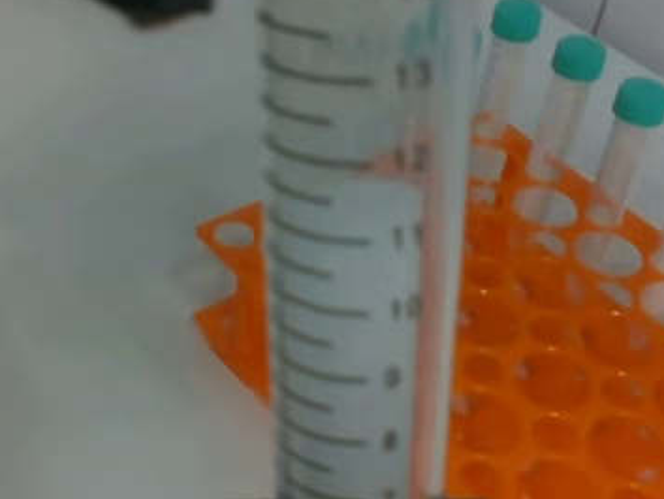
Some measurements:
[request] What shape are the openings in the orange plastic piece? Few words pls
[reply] Round holes
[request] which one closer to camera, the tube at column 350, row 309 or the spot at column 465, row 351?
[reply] The tube at column 350, row 309
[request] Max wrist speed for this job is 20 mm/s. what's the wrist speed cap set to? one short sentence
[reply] The wrist speed is capped at 20 mm/s.
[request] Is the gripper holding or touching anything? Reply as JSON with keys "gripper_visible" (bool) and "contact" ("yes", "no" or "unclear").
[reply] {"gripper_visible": false, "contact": "unclear"}
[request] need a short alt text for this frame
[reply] Close-up of a graduated clear cylinder on a lab bench
